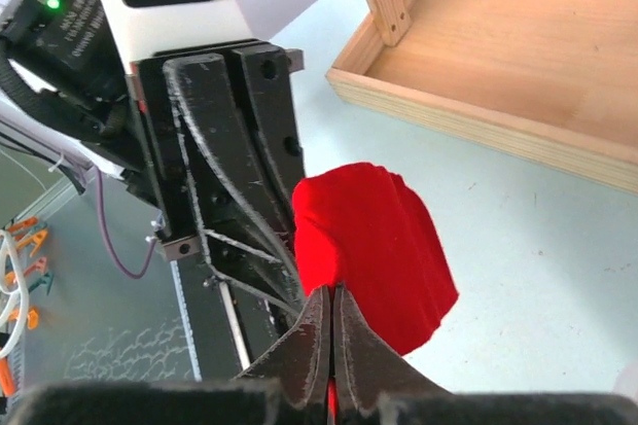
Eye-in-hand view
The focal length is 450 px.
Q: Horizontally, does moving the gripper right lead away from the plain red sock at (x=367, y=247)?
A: No
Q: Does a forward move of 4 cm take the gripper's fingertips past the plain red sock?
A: Yes
